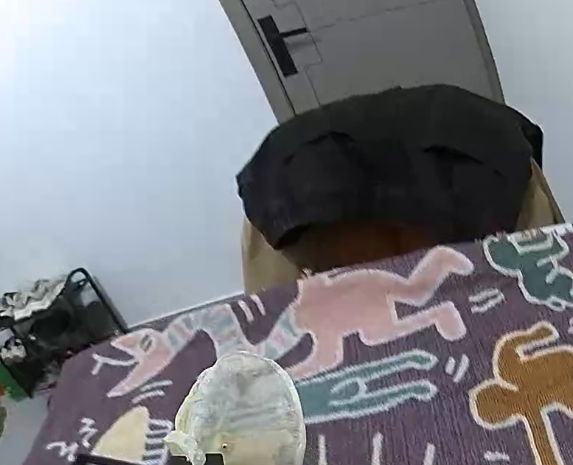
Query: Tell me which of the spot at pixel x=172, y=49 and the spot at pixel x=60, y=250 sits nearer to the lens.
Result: The spot at pixel x=172, y=49
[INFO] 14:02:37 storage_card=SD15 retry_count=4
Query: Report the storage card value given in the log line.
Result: The storage card value is SD15.
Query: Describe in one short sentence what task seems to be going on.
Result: The gripper seems to be handling or approaching a pale, rounded object over a patterned cloth.
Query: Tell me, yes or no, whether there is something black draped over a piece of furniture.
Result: Yes, there is.
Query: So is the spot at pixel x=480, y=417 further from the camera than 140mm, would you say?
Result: Yes
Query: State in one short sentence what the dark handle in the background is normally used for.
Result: It is normally used to open and close a door.
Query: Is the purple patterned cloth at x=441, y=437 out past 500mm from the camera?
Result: No
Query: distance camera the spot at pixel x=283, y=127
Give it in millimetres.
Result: Approx. 767mm
